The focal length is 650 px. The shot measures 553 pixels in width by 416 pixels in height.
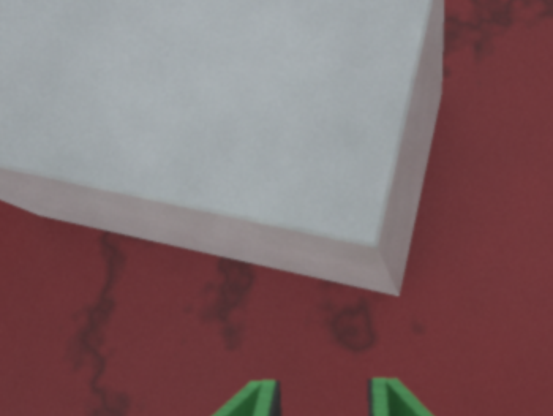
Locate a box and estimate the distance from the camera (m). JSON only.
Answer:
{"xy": [171, 75], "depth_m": 0.149}

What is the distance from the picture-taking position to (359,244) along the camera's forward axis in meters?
0.13

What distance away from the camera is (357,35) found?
0.462ft

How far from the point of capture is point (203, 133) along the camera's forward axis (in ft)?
0.47

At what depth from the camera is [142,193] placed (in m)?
0.14

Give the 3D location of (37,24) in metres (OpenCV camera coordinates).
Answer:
(-0.056, -0.044, 0.160)

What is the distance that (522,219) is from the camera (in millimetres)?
207

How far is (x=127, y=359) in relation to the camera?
227 millimetres

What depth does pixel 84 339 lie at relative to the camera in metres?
0.23

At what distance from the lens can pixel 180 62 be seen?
14.9cm
